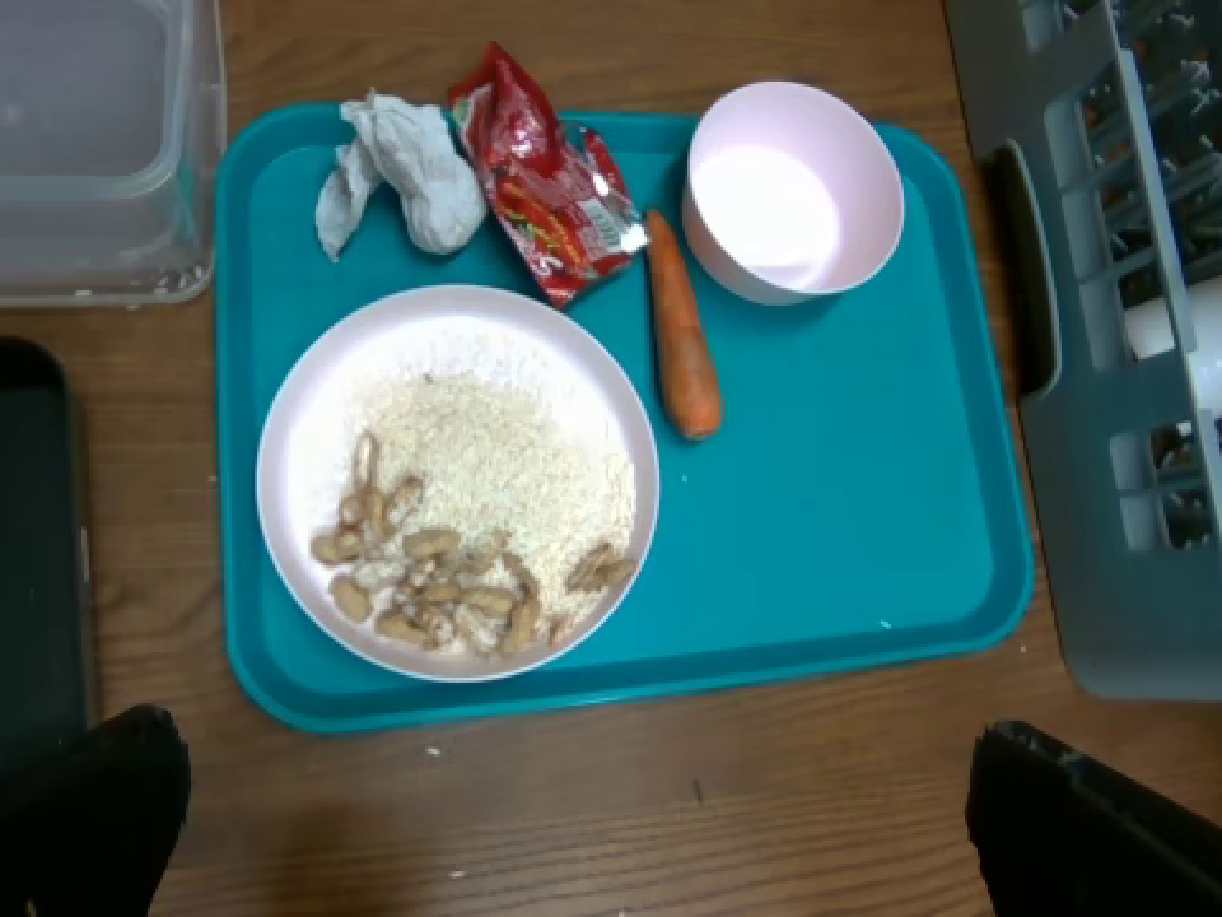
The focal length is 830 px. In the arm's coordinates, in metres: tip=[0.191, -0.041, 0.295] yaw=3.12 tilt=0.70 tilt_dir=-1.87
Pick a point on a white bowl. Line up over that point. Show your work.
White bowl: at (795, 194)
Spot straight below the gripper: (434, 665)
Error right in the image ~ 0.188 m
Error up in the image ~ 0.258 m
Image right, in the arm's axes = (cos(yaw), sin(yaw)) = (cos(3.12), sin(3.12)) = (-1.000, 0.022)
Image up, in the arm's axes = (-sin(yaw), cos(yaw)) = (-0.022, -1.000)
Move = error right * image right + error up * image up = 0.188 * (-1.000, 0.022) + 0.258 * (-0.022, -1.000) = (-0.194, -0.254) m
Goal = tip + move = (0.191, -0.041) + (-0.194, -0.254) = (-0.003, -0.295) m
Length of the move = sqrt((-0.194)**2 + (-0.254)**2) = 0.320 m
Lined up before moving (within 0.02 m)? 0.320 >= 0.02, so no
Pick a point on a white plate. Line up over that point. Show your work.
White plate: at (434, 304)
Spot straight below the gripper: (434, 665)
Error right in the image ~ -0.009 m
Error up in the image ~ 0.169 m
Image right, in the arm's axes = (cos(yaw), sin(yaw)) = (cos(3.12), sin(3.12)) = (-1.000, 0.022)
Image up, in the arm's axes = (-sin(yaw), cos(yaw)) = (-0.022, -1.000)
Move = error right * image right + error up * image up = -0.009 * (-1.000, 0.022) + 0.169 * (-0.022, -1.000) = (0.005, -0.169) m
Goal = tip + move = (0.191, -0.041) + (0.005, -0.169) = (0.196, -0.210) m
Length of the move = sqrt(0.005**2 + (-0.169)**2) = 0.169 m
Lined up before moving (within 0.02 m)? 0.169 >= 0.02, so no
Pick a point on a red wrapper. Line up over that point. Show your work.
Red wrapper: at (553, 182)
Spot straight below the gripper: (434, 665)
Error right in the image ~ 0.050 m
Error up in the image ~ 0.244 m
Image right, in the arm's axes = (cos(yaw), sin(yaw)) = (cos(3.12), sin(3.12)) = (-1.000, 0.022)
Image up, in the arm's axes = (-sin(yaw), cos(yaw)) = (-0.022, -1.000)
Move = error right * image right + error up * image up = 0.050 * (-1.000, 0.022) + 0.244 * (-0.022, -1.000) = (-0.055, -0.243) m
Goal = tip + move = (0.191, -0.041) + (-0.055, -0.243) = (0.136, -0.284) m
Length of the move = sqrt((-0.055)**2 + (-0.243)**2) = 0.249 m
Lined up before moving (within 0.02 m)? 0.249 >= 0.02, so no
